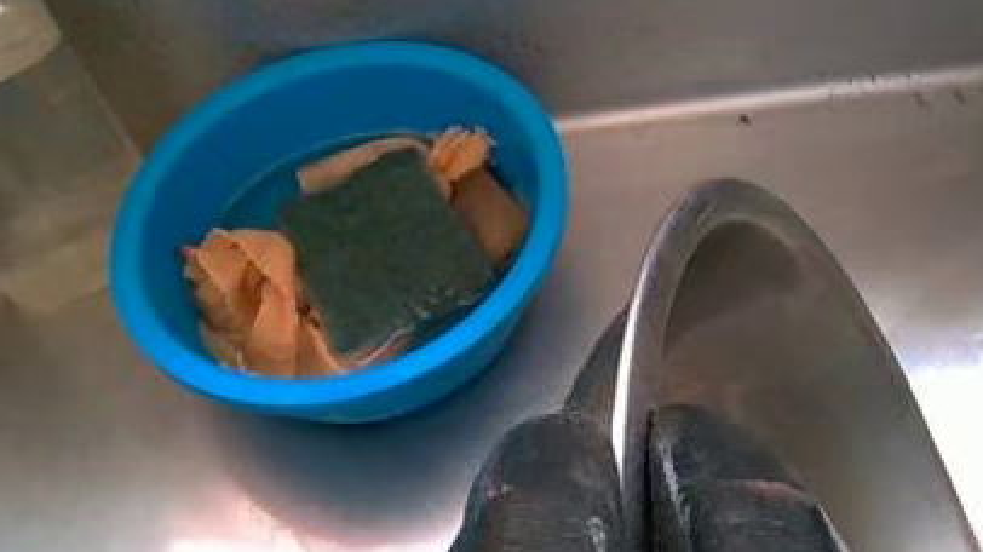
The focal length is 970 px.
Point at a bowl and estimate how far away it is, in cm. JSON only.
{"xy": [221, 173], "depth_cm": 38.0}
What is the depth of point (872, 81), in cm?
40.6
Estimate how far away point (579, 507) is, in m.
0.070
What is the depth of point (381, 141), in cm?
39.3
